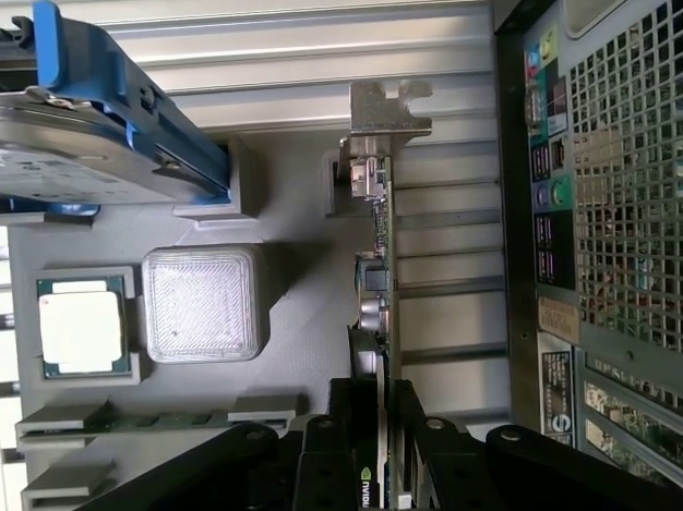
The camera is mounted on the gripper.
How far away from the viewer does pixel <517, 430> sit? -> 115 mm
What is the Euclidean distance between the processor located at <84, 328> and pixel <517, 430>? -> 214 mm
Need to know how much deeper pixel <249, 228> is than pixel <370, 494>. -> 84 mm
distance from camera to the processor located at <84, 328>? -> 225 mm
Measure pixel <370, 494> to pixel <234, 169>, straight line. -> 148 mm
